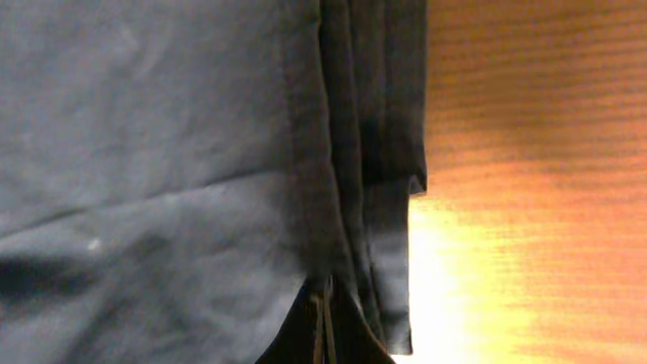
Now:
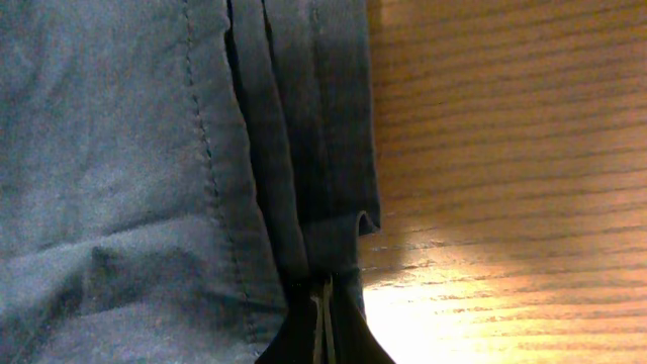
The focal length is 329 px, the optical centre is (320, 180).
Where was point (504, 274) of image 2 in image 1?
[523, 233]
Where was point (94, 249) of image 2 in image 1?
[180, 199]
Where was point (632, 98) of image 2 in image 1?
[642, 96]
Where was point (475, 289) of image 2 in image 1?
[498, 244]
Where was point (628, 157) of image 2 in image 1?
[632, 143]
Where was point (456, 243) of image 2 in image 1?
[487, 206]
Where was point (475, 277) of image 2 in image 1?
[499, 235]
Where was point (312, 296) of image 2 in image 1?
on the gripper
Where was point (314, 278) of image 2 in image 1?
on the gripper
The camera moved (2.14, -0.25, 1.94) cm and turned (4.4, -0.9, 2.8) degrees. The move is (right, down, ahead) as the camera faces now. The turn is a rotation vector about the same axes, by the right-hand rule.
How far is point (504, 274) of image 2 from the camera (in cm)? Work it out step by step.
Same point in image 1: (523, 233)
Lens distortion: small
With the camera's turn undone = (523, 233) rotated by (-4.4, 0.9, -2.8) degrees = (536, 250)
Parallax in x = 536 - 504 = 32 px
Pixels from centre = 536 - 320 = 216 px
Depth = (focal length * move right - pixels from centre * move ahead) / parallax = (329 * 2.14 - 216 * 1.94) / 32 = (704.06 - 419.04) / 32 = 285.02 / 32 = 8.9 cm
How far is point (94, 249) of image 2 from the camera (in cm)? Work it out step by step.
Same point in image 1: (180, 199)
Lens distortion: small
With the camera's turn undone = (180, 199) rotated by (-4.4, 0.9, -2.8) degrees = (187, 231)
Parallax in x = 187 - 94 = 93 px
Pixels from centre = 187 - 320 = -133 px
Depth = (focal length * move right - pixels from centre * move ahead) / parallax = (329 * 2.14 - (-133) * 1.94) / 93 = (704.06 - (-258.02)) / 93 = 962.08 / 93 = 10.3 cm
